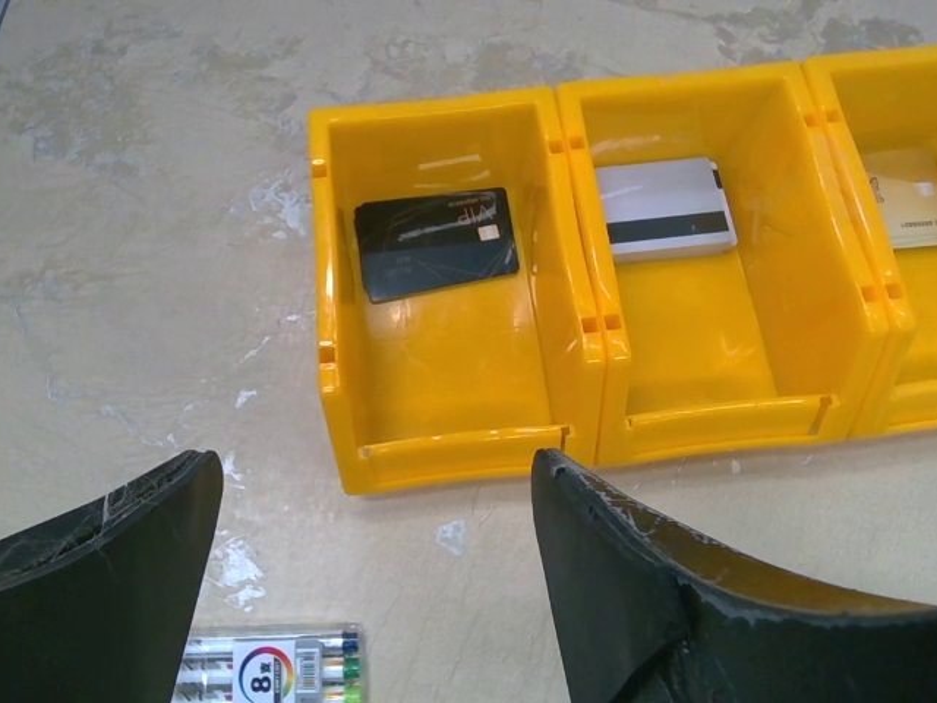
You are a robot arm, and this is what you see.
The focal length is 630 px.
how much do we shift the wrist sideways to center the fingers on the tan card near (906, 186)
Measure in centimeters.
29.1 cm to the right
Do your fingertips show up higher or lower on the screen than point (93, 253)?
lower
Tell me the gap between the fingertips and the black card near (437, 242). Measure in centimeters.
23.1 cm
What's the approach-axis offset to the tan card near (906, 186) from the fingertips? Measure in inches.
8.9 in
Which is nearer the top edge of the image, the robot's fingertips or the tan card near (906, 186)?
the tan card near (906, 186)
